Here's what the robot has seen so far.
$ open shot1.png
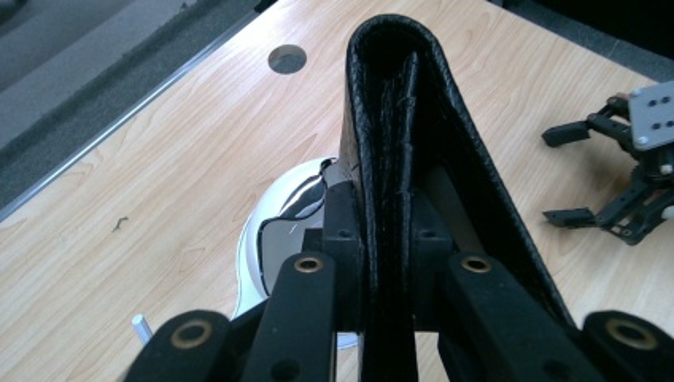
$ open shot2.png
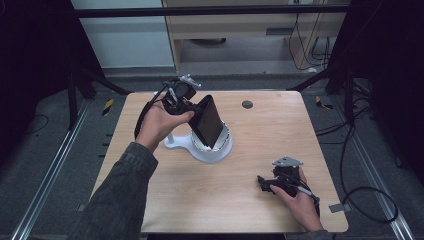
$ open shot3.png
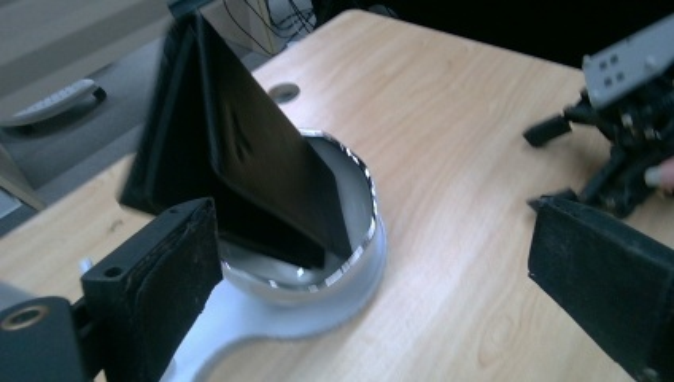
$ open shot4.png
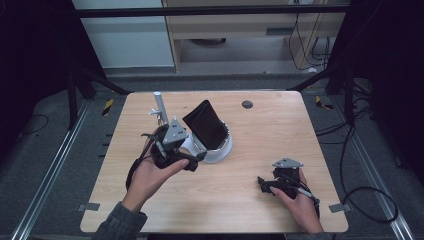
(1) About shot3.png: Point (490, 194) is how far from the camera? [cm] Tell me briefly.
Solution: Approximately 34.4 centimeters.
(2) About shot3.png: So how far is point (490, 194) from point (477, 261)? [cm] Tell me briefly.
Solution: Around 7.7 centimeters, point to point.
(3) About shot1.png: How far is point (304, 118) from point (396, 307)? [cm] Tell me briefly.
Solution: About 34.3 centimeters.
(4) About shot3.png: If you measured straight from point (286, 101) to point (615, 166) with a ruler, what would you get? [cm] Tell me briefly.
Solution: Somewhere around 37.4 centimeters.
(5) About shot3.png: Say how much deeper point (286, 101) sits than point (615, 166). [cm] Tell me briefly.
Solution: By about 20.7 centimeters.
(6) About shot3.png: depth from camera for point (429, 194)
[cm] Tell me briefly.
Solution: About 35.3 centimeters from the camera.
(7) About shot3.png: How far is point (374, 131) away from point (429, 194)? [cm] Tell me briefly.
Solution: That's roughly 11.4 centimeters.
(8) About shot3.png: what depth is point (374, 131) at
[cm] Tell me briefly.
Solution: I'd say 42.1 centimeters.
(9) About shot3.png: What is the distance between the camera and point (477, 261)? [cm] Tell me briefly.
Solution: Maybe 30.3 centimeters.
